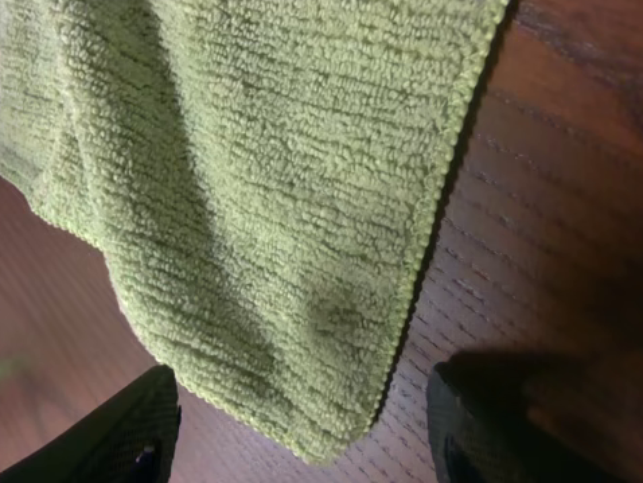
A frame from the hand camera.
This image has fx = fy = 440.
Prompt: Along the gripper's axis, how far is the cloth @ column 219, row 132 ahead of the jaws? A rough figure will do. Write numbers in words.
Response: Four centimetres.

Prompt: Tell me the horizontal and vertical moves to align the end effector with the cloth @ column 219, row 132. A rough figure will do. Write numbers in words.
Response: Two centimetres to the left, five centimetres up.

